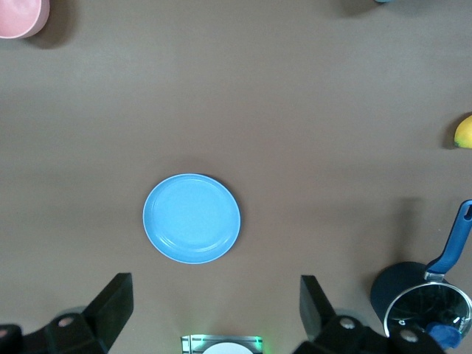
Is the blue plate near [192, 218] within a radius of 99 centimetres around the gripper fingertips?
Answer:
yep
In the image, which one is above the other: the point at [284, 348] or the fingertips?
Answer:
the fingertips
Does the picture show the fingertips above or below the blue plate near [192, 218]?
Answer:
below
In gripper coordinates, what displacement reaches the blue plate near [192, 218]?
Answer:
left: 8.1 centimetres, down: 7.5 centimetres, forward: 43.0 centimetres
